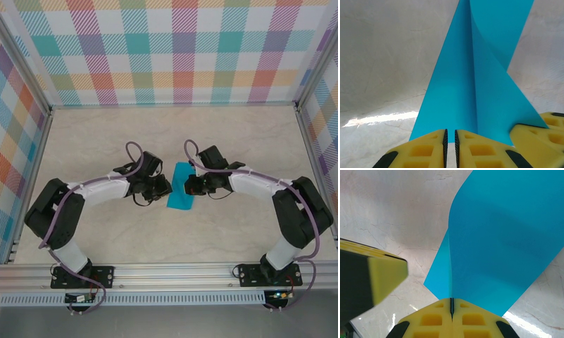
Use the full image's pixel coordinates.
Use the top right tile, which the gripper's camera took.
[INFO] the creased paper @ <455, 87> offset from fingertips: right: 1 cm, up: 1 cm, forward: 6 cm
